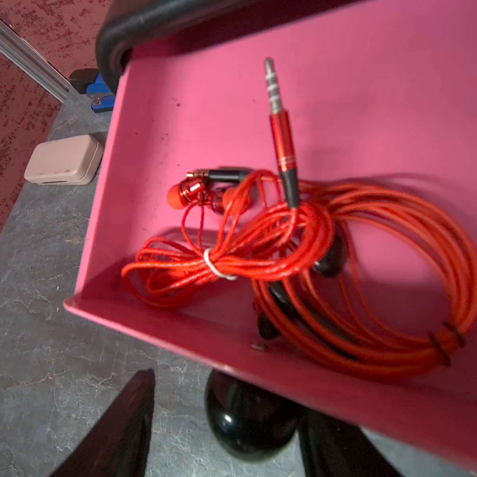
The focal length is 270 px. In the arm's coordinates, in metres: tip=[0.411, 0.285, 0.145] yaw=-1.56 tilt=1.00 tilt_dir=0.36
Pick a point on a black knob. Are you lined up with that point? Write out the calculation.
Black knob: at (249, 421)
Spot straight below the gripper: (221, 385)
Offset right in the image ~ 0.015 m
Offset up in the image ~ -0.007 m
Image right, in the arm's axes = (cos(yaw), sin(yaw)) = (cos(-1.56), sin(-1.56)) = (0.011, -1.000)
Image up, in the arm's axes = (-sin(yaw), cos(yaw)) = (1.000, 0.011)
Move = offset right * image right + offset up * image up = 0.015 * (0.011, -1.000) + (-0.007) * (1.000, 0.011) = (-0.007, -0.015) m
Target = tip + move = (0.411, 0.285) + (-0.007, -0.015) = (0.404, 0.270) m
Distance to move = sqrt((-0.007)**2 + (-0.015)**2) = 0.017 m
Lined up (within 0.02 m)? 0.017 < 0.02, so yes
